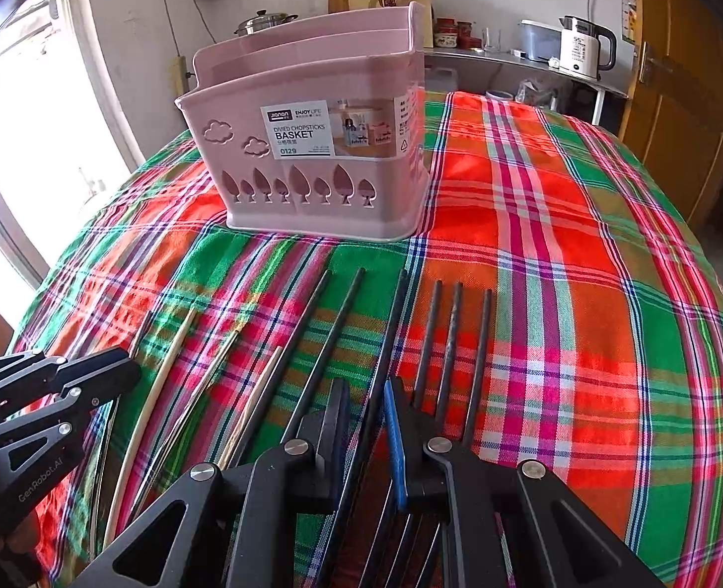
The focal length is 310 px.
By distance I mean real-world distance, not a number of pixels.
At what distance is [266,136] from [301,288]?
9.0 cm

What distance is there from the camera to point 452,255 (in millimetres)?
169

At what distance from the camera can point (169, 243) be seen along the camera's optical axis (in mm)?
217

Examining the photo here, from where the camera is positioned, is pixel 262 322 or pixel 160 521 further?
pixel 262 322

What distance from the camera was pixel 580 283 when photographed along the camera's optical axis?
0.470ft

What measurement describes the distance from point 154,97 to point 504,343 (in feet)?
5.048

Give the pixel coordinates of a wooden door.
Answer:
[688,101]

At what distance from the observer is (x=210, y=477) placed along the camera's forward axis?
58mm

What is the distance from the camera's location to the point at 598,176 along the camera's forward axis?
0.729 feet

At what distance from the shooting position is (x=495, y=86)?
108.7 cm

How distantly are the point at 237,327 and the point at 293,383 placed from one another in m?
0.049

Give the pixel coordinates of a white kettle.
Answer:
(585, 47)

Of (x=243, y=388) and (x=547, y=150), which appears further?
(x=547, y=150)

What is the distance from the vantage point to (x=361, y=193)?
0.170 meters

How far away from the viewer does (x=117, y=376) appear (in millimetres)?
126

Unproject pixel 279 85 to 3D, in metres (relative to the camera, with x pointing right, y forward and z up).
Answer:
(-0.040, 0.122, 0.104)

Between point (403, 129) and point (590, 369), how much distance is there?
0.150 m

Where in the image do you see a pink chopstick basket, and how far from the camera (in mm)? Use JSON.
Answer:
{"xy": [317, 187], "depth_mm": 174}

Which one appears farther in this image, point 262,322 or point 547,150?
point 547,150

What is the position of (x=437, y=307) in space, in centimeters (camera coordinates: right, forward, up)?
(3.8, 14.9, -0.7)
